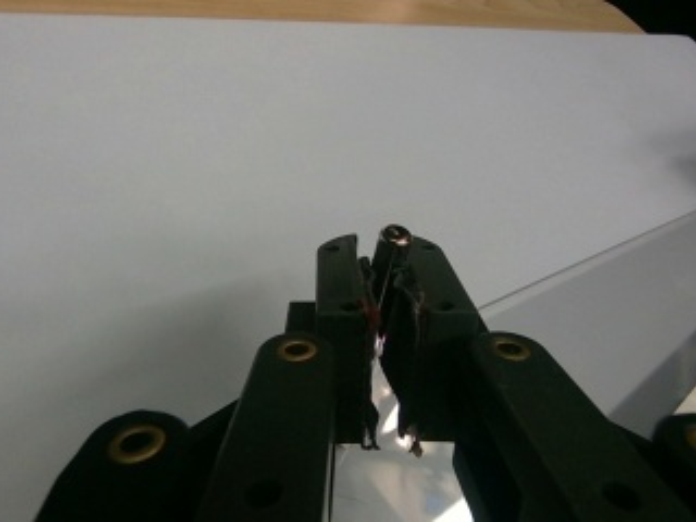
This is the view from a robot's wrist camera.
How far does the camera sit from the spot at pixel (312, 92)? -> 21.4 cm, roughly.
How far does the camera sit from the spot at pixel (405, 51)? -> 26.5 cm, roughly.
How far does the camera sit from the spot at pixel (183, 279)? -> 14.0 cm, roughly.
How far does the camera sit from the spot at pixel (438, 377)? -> 8.0 cm, roughly.
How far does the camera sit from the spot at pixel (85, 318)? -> 12.3 cm, roughly.
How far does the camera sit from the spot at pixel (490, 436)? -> 6.5 cm, roughly.
